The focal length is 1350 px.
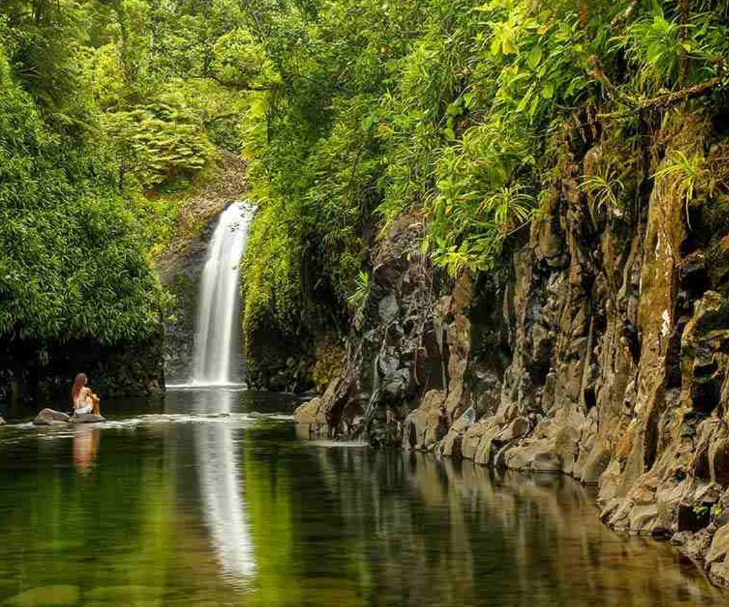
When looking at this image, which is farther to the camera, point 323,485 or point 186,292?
point 186,292

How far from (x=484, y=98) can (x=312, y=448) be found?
569 centimetres

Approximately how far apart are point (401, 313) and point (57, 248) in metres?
15.0

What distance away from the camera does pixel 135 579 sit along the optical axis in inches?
370

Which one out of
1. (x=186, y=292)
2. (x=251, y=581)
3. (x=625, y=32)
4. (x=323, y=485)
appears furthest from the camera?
(x=186, y=292)

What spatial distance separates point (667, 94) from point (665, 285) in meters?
1.55

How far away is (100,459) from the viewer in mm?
18720

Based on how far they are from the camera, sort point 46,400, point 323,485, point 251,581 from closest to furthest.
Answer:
point 251,581
point 323,485
point 46,400

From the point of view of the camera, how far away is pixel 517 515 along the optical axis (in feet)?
40.4

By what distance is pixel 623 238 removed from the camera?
13.4 metres

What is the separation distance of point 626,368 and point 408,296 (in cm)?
823

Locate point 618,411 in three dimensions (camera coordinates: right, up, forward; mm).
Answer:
(2462, -1048, 13093)

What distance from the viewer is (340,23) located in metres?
28.9

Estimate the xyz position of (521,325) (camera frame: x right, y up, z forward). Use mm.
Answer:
(1961, -271, 16906)

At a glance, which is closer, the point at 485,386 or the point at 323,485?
the point at 323,485

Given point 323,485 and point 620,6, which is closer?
point 620,6

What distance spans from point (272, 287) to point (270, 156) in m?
7.96

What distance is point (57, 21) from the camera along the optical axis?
3572 centimetres

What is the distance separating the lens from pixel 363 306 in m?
22.1

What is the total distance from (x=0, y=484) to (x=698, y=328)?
8744 mm

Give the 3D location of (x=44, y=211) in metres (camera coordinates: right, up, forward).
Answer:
(-7.89, 2.26, 33.28)

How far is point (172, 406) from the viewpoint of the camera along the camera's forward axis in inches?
1261

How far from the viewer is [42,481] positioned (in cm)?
1574
